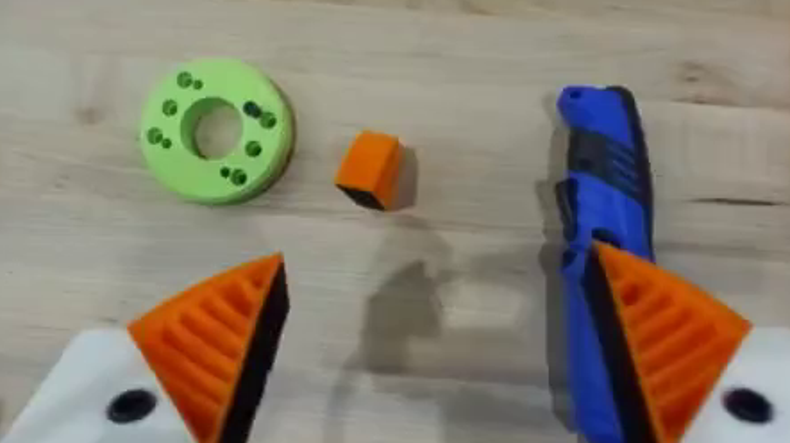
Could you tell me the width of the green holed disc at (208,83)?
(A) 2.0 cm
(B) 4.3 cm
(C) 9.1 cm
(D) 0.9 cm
C
